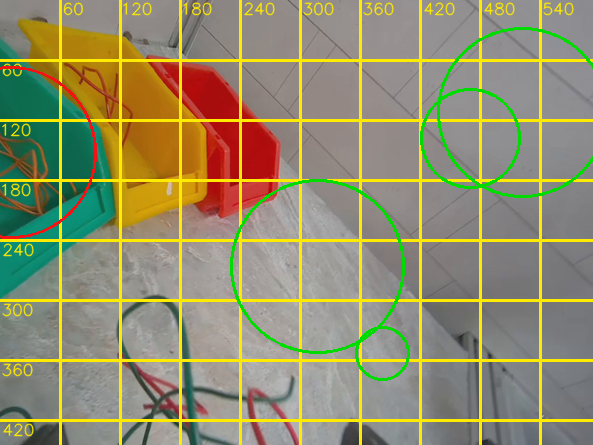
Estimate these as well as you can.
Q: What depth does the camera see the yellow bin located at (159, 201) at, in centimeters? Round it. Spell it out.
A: Twenty-nine centimetres.
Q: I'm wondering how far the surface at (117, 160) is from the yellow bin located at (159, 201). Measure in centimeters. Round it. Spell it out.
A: Six centimetres.
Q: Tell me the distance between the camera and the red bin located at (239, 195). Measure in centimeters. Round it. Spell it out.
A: Thirty-eight centimetres.
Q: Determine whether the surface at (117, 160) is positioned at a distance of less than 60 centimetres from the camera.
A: Yes.
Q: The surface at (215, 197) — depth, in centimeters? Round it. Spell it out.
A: Thirty-six centimetres.
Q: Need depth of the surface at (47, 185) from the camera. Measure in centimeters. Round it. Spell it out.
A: Twenty-four centimetres.
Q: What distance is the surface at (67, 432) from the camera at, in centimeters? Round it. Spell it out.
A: Seventeen centimetres.
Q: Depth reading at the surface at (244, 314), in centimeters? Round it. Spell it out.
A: Thirty-three centimetres.
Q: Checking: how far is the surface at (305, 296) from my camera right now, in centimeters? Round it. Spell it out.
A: Forty-one centimetres.
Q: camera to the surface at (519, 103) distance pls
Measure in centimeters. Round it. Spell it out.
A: Fifty-six centimetres.
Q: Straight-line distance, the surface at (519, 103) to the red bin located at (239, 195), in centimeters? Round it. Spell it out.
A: Forty-one centimetres.
